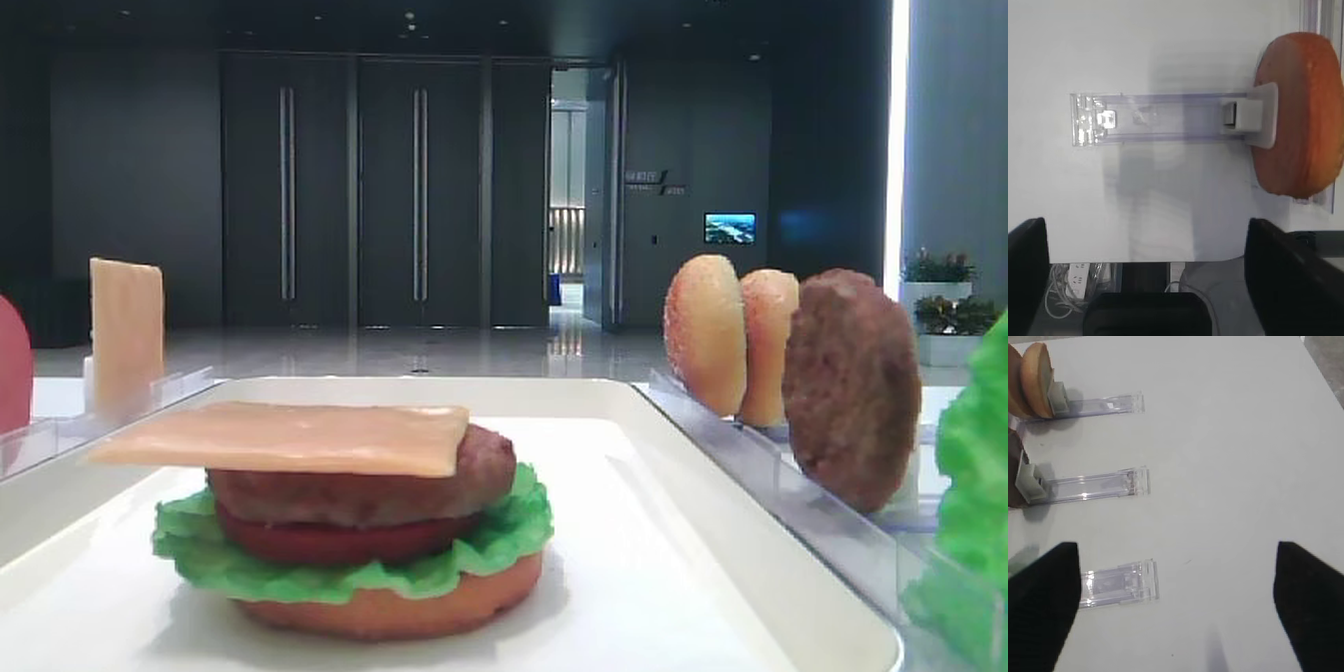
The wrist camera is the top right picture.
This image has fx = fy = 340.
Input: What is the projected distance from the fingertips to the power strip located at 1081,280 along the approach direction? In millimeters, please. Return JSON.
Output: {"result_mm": 115}
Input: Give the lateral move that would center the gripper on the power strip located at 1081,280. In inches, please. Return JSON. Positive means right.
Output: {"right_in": -2.0}
